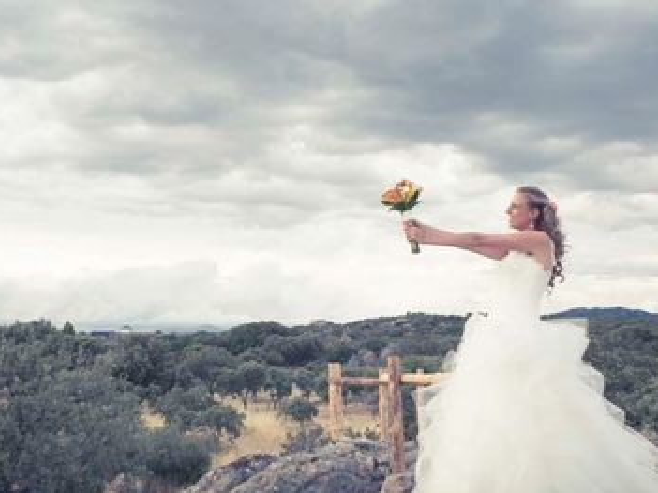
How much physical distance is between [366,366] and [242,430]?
52.6 ft

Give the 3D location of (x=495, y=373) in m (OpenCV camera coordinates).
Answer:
(1.25, 0.96, 5.10)

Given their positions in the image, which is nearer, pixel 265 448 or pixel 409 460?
pixel 409 460

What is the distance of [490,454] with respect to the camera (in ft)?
16.3

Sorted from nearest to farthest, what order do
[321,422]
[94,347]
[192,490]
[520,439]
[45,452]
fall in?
[520,439] → [45,452] → [192,490] → [321,422] → [94,347]

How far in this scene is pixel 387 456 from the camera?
10.00 meters

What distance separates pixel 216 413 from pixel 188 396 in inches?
144

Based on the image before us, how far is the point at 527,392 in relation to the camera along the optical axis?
4977mm

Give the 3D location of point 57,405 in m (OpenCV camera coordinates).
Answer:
(-3.87, 2.27, 9.21)

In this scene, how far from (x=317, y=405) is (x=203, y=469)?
12777 millimetres

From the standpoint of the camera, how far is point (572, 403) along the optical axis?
16.3 feet

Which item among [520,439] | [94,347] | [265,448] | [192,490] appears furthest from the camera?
[94,347]

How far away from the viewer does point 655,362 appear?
35.5m

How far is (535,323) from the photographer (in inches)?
202

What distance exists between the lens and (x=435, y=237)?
4634 mm

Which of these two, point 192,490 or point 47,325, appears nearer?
point 192,490

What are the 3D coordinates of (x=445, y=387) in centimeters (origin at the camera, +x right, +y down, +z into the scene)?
(99, 121, 578)

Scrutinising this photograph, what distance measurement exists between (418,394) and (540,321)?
1.64m

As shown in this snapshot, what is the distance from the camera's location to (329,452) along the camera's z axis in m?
9.88

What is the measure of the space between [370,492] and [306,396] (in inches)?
888

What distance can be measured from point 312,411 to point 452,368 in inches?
801

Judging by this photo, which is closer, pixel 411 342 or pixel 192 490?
pixel 192 490

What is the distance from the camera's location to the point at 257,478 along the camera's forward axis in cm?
941
